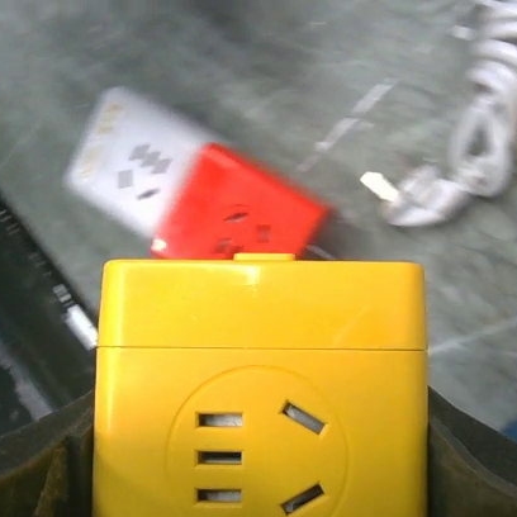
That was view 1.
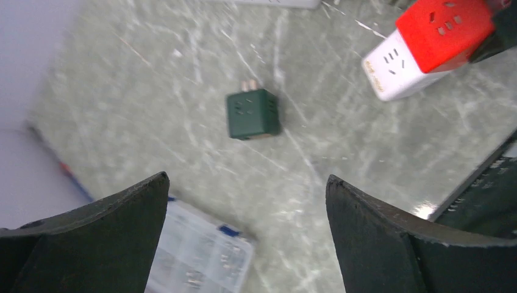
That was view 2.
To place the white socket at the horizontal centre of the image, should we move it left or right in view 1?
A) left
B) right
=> B
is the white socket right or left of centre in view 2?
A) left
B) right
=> B
